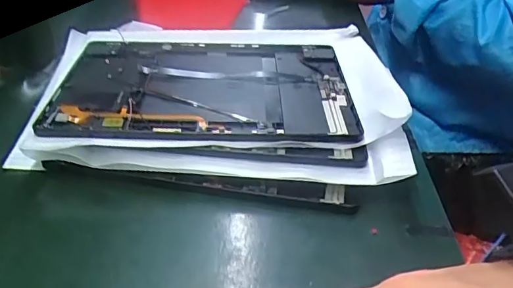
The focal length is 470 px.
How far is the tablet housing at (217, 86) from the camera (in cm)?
38.5
